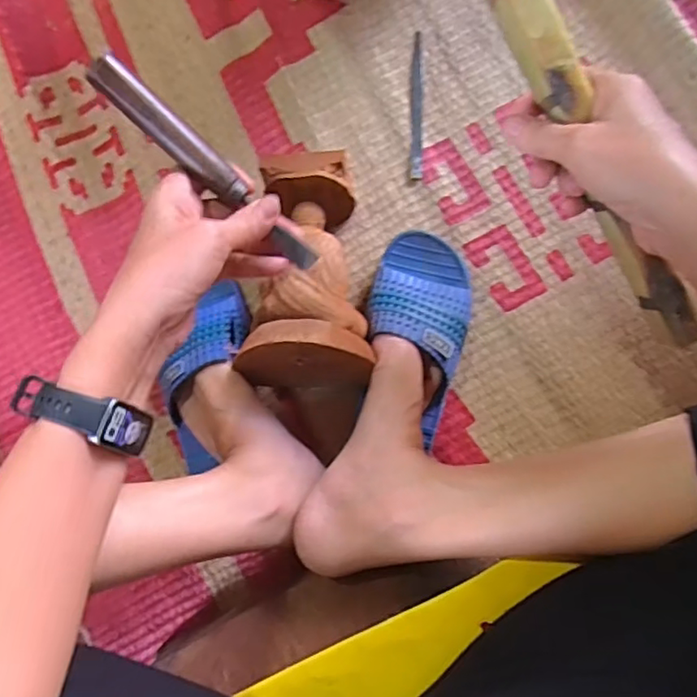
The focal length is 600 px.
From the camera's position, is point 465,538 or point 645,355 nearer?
point 465,538

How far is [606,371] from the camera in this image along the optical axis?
1.695 feet

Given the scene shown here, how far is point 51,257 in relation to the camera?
0.579 meters

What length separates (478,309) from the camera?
53.5 cm

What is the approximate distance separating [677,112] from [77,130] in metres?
0.554

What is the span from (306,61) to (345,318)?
10.63 inches

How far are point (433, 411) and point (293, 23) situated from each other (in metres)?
0.388

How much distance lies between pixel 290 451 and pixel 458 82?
370 mm

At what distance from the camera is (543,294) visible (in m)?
0.528

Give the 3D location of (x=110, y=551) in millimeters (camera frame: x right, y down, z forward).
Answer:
(-147, 125, 369)

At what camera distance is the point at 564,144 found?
0.323m

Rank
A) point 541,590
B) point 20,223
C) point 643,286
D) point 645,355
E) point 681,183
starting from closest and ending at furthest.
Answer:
point 681,183 < point 643,286 < point 541,590 < point 645,355 < point 20,223

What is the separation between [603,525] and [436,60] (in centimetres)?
42.9

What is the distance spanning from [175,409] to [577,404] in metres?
0.351

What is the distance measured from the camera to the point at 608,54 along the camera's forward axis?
533 millimetres

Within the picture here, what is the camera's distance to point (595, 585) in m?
0.383

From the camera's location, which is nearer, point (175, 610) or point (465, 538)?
point (465, 538)

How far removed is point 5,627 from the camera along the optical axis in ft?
0.868

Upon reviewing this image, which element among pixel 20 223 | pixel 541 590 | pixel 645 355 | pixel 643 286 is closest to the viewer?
pixel 643 286

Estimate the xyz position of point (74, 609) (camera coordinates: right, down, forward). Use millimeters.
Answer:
(-135, 129, 295)

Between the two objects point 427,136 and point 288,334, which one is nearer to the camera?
point 288,334

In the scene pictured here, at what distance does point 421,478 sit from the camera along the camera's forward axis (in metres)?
0.408

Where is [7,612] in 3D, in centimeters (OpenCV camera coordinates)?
(-15.2, 11.7, 26.7)
